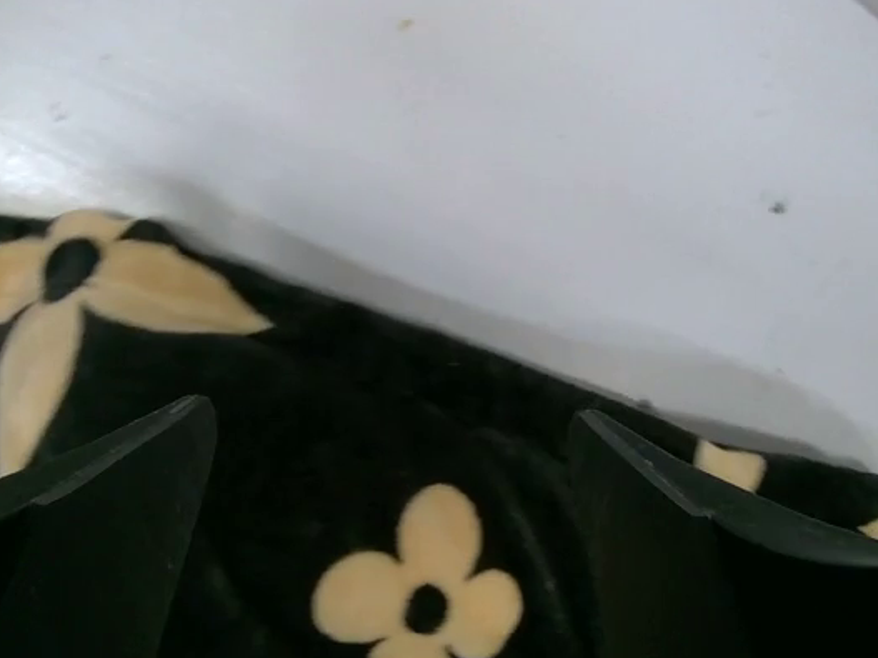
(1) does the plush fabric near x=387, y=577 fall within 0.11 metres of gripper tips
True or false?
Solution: False.
